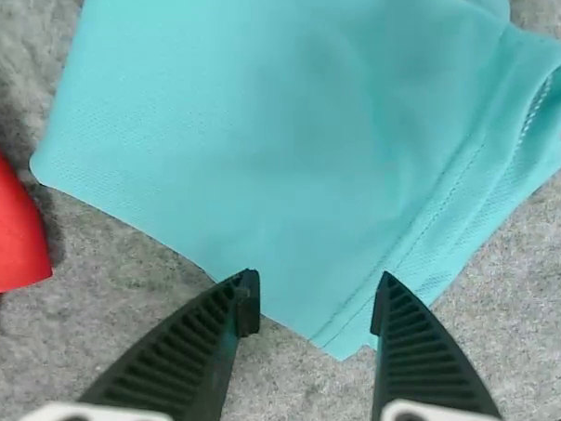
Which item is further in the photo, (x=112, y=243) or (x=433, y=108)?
(x=112, y=243)

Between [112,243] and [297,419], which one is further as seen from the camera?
[297,419]

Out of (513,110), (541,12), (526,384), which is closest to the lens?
(513,110)

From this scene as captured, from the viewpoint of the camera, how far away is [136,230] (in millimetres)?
213

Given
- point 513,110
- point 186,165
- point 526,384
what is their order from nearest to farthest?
1. point 513,110
2. point 186,165
3. point 526,384

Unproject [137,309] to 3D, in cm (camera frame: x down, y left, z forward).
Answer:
(5.2, 7.5, 22.4)

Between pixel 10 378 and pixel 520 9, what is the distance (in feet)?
1.06

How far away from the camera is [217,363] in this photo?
0.321 feet

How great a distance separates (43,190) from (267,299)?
0.12 meters

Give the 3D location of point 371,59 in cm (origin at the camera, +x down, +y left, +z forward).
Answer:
(-5.7, -3.4, 15.8)

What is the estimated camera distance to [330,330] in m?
0.18

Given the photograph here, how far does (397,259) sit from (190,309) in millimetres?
93

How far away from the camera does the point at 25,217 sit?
0.646ft

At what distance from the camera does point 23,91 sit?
19.6 centimetres

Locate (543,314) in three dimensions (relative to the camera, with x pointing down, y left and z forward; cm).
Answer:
(5.8, -14.8, 23.2)

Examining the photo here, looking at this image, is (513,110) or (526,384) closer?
(513,110)

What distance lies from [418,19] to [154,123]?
0.11 metres

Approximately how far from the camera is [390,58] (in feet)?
0.52

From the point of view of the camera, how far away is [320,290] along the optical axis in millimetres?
182

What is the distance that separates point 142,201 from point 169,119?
0.04 m

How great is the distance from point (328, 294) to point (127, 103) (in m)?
0.11

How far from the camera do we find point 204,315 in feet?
0.35

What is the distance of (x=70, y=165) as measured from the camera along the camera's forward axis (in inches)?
6.59
